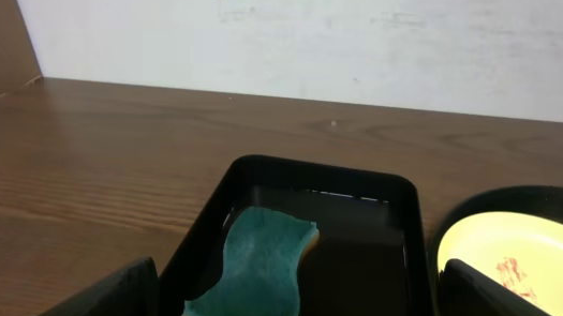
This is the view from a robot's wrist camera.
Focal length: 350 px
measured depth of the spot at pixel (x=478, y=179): 42 cm
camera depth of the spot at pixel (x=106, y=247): 32 cm
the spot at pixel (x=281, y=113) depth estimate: 57 cm
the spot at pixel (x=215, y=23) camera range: 57 cm
